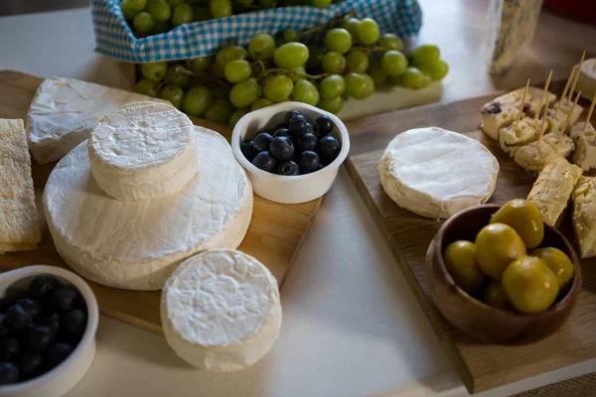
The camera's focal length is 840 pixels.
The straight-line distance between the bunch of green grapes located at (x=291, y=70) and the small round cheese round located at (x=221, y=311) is 26.9 centimeters.
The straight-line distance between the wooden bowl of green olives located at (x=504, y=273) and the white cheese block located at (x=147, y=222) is 26.3 centimeters.
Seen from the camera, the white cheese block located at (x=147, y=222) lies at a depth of 63.6 centimeters.
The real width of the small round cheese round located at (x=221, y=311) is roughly 8.4 centimeters.
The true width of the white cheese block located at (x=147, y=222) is 15.3 centimeters.
